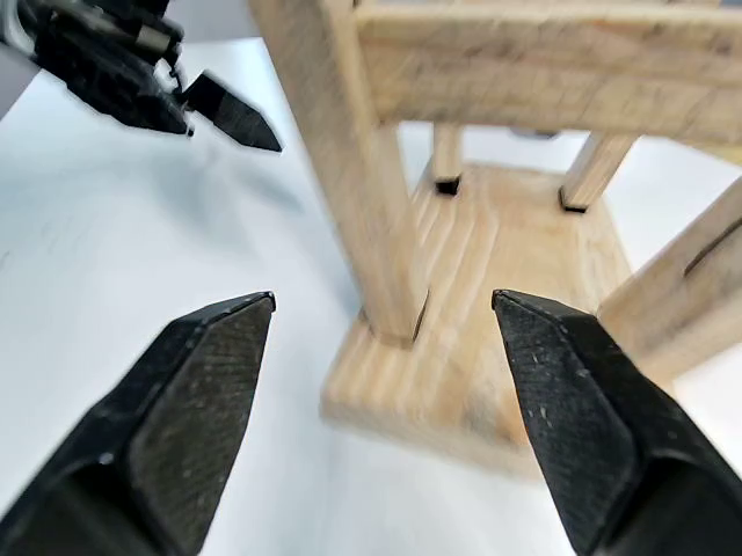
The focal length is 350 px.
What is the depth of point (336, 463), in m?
0.142
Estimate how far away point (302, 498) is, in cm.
13.3
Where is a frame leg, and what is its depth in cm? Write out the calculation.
Position in the image: (604, 151)
Endpoints: (576, 157), (610, 178)
Apparent size = √((610 - 576)² + (178 - 157)²) = 40 px
Real size ≈ 2.6 cm
Distance = focal length × real size / apparent size = 350 × 2.6 / 40 = 22.8 cm
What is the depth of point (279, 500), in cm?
13.2
